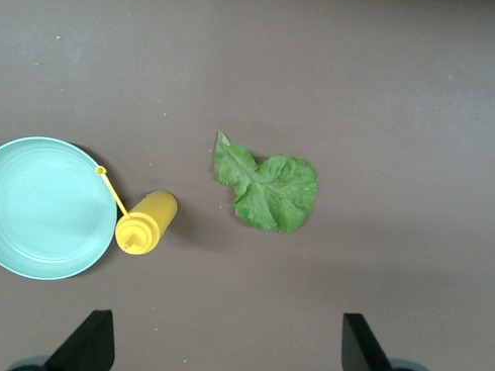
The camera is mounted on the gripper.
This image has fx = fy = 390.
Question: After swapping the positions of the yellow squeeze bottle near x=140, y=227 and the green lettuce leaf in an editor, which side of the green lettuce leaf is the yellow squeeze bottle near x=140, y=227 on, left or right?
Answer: Right.

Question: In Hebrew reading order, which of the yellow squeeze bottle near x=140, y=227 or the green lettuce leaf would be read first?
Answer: The green lettuce leaf.

